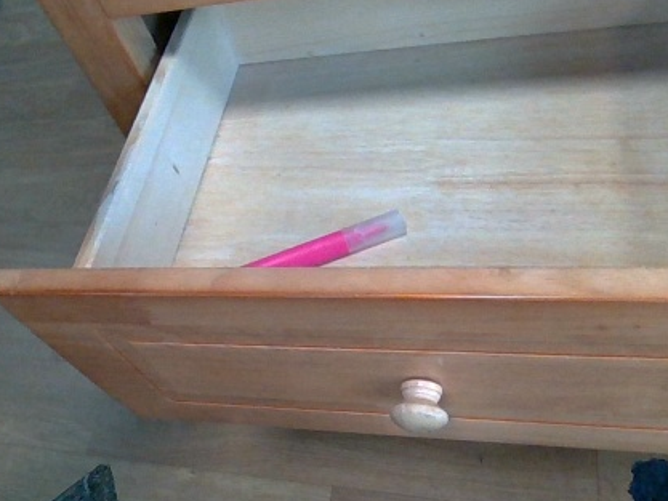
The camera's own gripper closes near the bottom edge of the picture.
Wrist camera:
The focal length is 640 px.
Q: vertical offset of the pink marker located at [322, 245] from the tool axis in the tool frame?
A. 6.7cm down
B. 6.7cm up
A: A. 6.7cm down
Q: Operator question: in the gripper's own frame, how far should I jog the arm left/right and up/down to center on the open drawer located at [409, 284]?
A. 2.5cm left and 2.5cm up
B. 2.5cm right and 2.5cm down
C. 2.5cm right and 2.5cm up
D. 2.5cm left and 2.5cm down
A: B. 2.5cm right and 2.5cm down
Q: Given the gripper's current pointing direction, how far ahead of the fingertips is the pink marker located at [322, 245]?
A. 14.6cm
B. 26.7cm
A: B. 26.7cm
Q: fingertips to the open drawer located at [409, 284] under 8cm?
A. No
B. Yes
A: A. No
